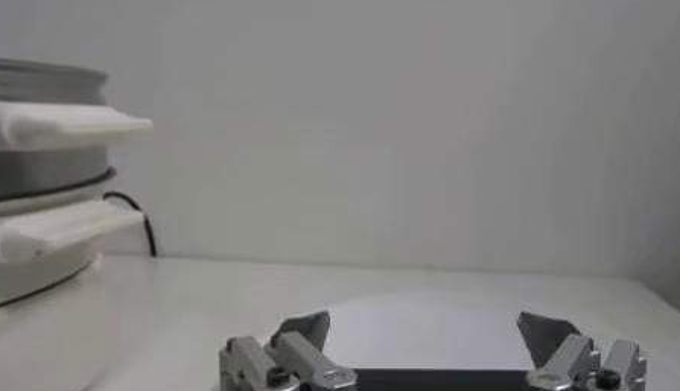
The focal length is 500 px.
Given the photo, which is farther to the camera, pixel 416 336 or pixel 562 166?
pixel 562 166

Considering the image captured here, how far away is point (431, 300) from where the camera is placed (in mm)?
459

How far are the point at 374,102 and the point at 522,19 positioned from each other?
20.5 centimetres

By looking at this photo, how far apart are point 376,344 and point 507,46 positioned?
15.40 inches

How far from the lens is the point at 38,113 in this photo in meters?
0.278

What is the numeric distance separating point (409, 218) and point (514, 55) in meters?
0.242

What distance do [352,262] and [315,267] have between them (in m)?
0.048

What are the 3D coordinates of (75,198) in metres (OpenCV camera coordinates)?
(-0.164, 0.002, 0.332)

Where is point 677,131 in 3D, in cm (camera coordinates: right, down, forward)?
(42.5, -8.1, 57.9)

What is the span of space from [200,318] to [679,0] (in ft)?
2.117

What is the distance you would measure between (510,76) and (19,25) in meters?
0.613

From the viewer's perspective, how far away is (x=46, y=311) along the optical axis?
0.323m

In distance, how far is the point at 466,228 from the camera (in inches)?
25.17

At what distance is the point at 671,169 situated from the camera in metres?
0.589

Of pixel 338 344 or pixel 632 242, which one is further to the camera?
pixel 632 242

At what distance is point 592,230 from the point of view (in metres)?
0.618

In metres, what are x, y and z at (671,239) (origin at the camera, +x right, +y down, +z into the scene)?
(0.437, 0.058, 0.606)

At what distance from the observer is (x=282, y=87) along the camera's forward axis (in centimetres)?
63.6

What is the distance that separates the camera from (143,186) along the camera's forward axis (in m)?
0.685

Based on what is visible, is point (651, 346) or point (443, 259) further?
point (443, 259)

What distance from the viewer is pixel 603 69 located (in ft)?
1.896
